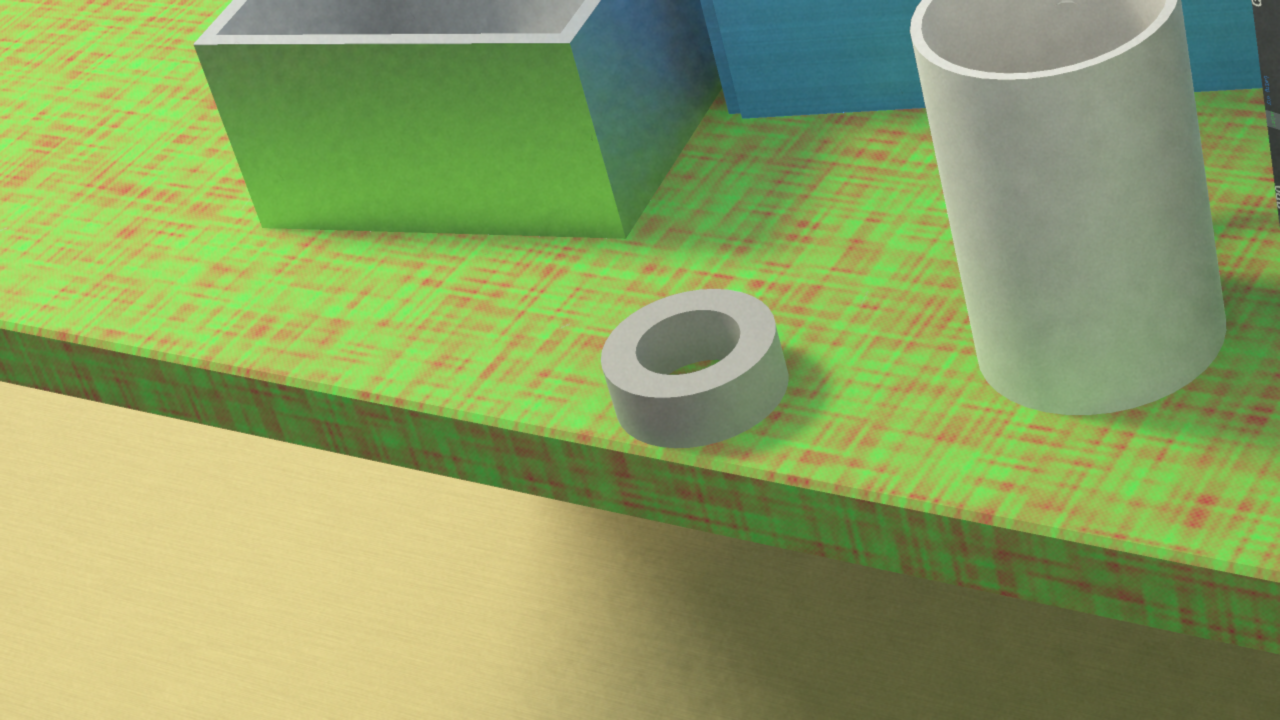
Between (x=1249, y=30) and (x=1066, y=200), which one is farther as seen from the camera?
(x=1249, y=30)

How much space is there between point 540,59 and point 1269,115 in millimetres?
245

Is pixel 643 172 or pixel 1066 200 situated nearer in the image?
pixel 1066 200

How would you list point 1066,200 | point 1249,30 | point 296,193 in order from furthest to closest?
point 296,193 → point 1249,30 → point 1066,200

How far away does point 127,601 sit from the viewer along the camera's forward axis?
200.3cm

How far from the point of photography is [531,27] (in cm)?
102.1

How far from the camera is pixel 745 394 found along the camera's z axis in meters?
0.82

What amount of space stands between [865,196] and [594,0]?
108 mm

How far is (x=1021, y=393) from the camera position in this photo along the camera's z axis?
0.80 metres

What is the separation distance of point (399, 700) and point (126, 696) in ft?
0.67

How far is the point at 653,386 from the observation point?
0.82 m

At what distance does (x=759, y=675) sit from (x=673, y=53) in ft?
2.92

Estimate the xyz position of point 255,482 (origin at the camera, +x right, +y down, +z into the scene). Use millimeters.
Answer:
(-286, 91, 2084)

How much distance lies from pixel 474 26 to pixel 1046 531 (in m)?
0.36

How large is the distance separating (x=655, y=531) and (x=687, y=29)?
0.99 meters

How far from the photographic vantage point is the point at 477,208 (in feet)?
3.08

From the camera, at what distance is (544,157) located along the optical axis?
2.995 ft

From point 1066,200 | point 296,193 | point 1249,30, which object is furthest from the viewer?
point 296,193

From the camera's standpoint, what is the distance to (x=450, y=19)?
1.03 m

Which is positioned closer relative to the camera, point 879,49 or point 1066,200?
point 1066,200

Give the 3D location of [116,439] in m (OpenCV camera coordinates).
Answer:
(-0.407, 0.062, 2.174)

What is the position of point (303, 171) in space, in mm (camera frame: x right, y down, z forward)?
(-115, -65, 958)

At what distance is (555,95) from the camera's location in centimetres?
89.5
